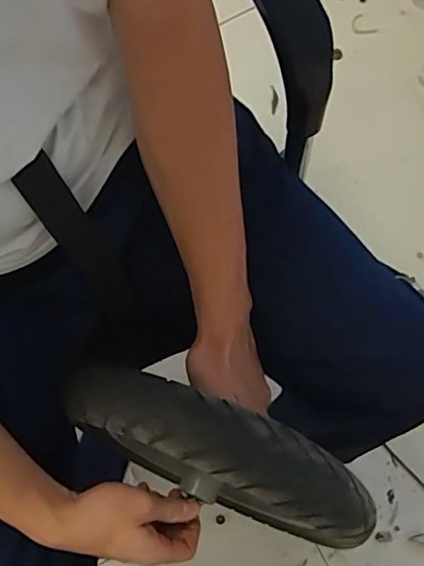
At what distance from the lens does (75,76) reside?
15.40 inches

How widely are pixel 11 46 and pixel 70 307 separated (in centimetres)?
20.2

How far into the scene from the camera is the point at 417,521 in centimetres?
90.4

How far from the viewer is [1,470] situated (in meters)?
0.375

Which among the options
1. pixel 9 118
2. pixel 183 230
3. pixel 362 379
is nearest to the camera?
pixel 9 118

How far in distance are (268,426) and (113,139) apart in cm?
26.3

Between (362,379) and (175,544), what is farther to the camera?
(362,379)

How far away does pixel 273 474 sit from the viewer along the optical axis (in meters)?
0.351

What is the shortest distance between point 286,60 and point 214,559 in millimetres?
804

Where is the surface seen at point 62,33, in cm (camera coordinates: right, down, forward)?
(-9.2, -15.0, 34.4)

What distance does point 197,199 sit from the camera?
16.15 inches

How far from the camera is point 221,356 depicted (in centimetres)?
43.3

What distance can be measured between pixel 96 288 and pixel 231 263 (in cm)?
11.9

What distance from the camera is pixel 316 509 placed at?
1.182ft

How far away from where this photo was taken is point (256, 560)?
88.8 cm

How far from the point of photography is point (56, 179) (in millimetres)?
407

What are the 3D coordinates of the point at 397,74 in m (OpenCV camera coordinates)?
(0.376, -0.417, 1.155)

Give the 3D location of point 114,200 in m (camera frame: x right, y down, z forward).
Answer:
(-0.083, -0.066, 0.461)

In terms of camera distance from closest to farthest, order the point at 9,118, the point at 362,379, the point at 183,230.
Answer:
the point at 9,118, the point at 183,230, the point at 362,379

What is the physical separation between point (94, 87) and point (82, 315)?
7.00 inches

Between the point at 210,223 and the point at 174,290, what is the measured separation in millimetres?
87

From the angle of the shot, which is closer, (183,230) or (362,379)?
(183,230)
